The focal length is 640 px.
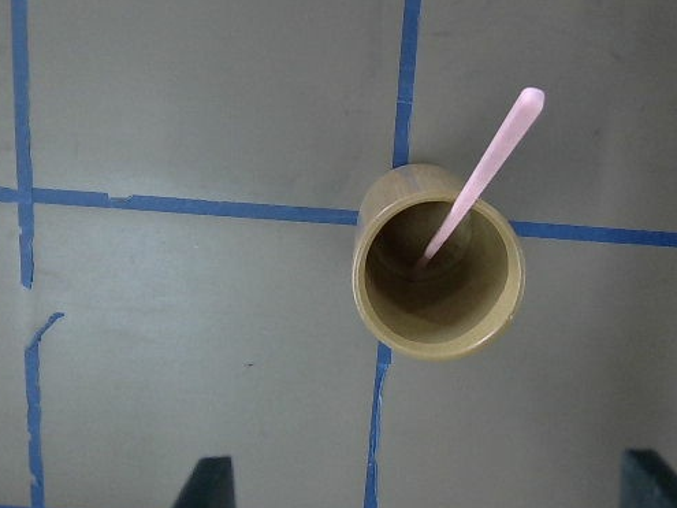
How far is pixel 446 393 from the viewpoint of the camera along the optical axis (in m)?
0.447

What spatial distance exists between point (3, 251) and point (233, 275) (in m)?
0.155

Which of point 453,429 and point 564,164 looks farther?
point 453,429

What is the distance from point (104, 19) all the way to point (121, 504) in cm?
34.2

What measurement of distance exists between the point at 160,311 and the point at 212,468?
316 millimetres

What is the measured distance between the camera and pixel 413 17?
385mm

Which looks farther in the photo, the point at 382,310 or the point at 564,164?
the point at 564,164

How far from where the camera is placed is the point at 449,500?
46.8cm

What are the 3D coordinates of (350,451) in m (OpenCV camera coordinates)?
(0.009, 0.142, 0.462)

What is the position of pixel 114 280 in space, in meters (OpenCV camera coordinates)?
(-0.151, 0.017, 0.440)

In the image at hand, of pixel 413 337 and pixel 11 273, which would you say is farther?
pixel 11 273

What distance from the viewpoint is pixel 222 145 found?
413 millimetres

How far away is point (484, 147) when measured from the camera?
1.320ft

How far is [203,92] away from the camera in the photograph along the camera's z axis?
1.328 feet

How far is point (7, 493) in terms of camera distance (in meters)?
0.487

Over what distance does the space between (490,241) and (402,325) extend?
69 mm

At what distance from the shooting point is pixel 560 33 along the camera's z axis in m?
0.382

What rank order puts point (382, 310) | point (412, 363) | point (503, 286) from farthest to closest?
point (412, 363) > point (382, 310) > point (503, 286)

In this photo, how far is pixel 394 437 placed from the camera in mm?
458

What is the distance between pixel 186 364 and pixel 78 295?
0.087 m

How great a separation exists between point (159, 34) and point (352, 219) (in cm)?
16.6

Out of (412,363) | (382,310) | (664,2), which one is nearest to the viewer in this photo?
(382,310)

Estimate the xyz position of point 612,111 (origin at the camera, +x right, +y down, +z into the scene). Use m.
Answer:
(0.173, -0.090, 0.391)
